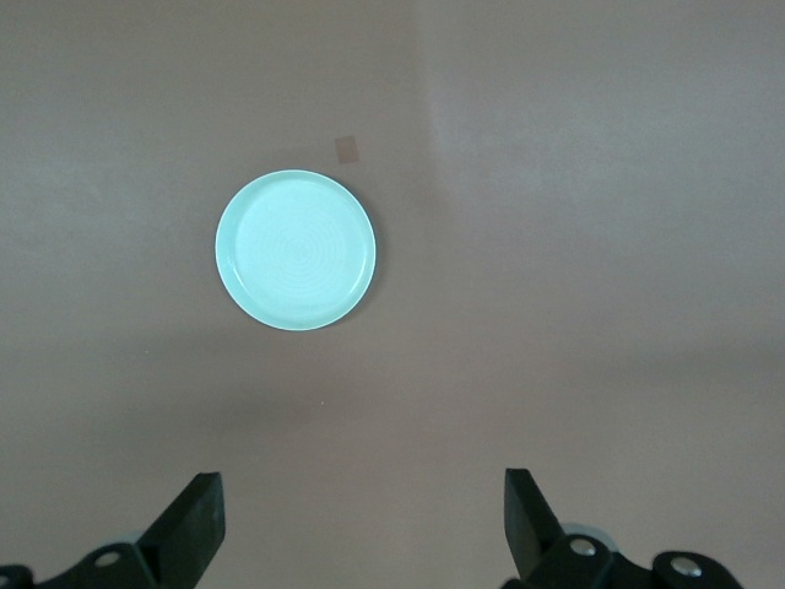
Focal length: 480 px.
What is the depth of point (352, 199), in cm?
54.8
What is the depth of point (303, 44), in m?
0.527
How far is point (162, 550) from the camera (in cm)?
11.4
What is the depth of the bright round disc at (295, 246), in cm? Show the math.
Actual size ≈ 18.5 cm
Opposite edges: (295, 171), (295, 329)
Size in the image = 329 - 171 = 158 px
Distance from the camera = focal length × actual size / size in the image = 480 × 18.5 / 158 = 56.2 cm
